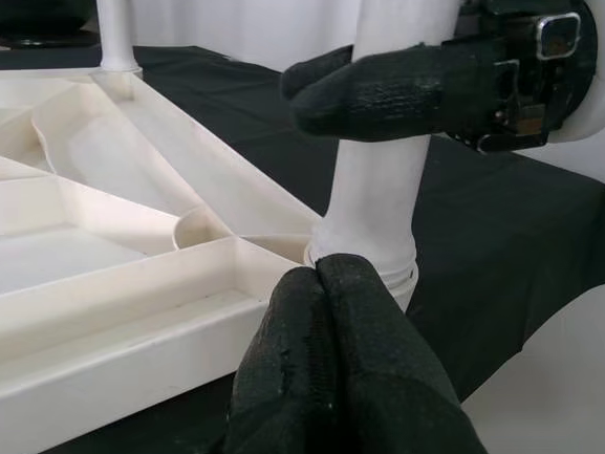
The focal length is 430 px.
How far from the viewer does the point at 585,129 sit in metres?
0.16

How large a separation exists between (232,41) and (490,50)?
29.34 inches

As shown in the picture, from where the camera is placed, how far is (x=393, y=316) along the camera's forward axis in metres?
0.07

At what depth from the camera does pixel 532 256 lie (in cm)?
30.6

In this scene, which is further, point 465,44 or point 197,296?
point 197,296

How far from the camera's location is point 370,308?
0.07 metres

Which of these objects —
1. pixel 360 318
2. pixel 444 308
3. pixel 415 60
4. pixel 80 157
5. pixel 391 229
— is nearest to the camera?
pixel 360 318

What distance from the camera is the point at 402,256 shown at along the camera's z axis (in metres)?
0.19

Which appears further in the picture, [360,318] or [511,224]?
[511,224]

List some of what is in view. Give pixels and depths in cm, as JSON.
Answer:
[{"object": "round socket", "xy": [403, 281], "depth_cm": 19.3}]

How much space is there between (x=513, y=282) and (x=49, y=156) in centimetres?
31.7

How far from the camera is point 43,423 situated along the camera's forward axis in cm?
13.5

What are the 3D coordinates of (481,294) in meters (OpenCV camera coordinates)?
(0.109, 0.041, 0.265)

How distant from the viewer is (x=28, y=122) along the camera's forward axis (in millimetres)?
327

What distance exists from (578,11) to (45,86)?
41.5cm

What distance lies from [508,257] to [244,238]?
18.5 cm

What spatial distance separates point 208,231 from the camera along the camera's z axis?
224 mm

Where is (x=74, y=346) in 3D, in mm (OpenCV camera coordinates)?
(-89, 47, 166)
